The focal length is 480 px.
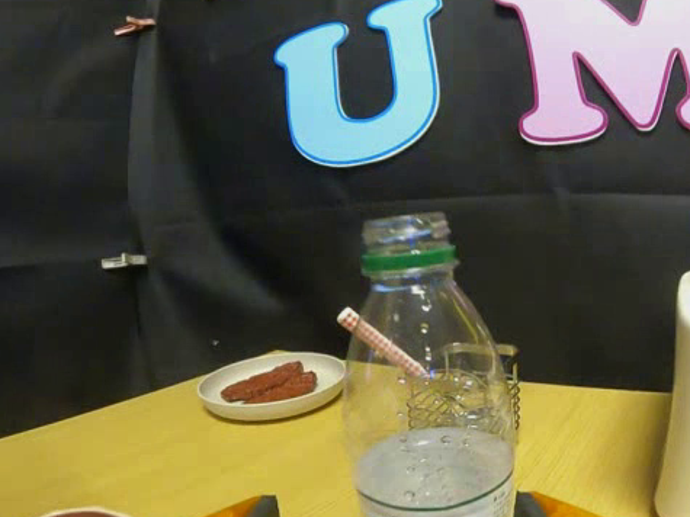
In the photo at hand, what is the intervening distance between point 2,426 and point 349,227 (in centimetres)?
87.3

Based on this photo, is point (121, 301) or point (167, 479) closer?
point (167, 479)

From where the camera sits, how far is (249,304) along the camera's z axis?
963 mm

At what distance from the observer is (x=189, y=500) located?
1.118 ft

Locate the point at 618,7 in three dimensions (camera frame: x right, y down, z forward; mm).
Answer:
(325, -379, 449)

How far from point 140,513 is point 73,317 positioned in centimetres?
77.3

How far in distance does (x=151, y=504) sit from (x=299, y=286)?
550 millimetres

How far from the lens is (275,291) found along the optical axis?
900 millimetres

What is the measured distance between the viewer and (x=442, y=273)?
142 millimetres

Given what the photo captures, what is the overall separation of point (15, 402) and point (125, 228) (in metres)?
0.529

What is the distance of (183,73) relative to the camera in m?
1.011

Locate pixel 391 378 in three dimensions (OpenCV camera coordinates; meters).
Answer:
(0.013, 0.039, 0.132)

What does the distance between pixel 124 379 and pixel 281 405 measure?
689mm

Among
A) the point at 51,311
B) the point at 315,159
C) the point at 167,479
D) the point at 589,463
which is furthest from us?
the point at 51,311

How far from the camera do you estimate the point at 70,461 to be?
434 mm

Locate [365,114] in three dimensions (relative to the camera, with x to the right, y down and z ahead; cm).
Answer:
(2.7, -25.6, 70.4)

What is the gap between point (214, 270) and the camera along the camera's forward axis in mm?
1010

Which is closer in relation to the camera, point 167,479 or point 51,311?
point 167,479

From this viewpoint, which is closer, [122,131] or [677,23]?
[677,23]

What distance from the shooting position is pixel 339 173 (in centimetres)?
75.1

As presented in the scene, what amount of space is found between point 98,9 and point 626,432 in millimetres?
1476

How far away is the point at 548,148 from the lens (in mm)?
532

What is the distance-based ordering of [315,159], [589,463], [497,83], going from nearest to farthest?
[589,463] → [497,83] → [315,159]
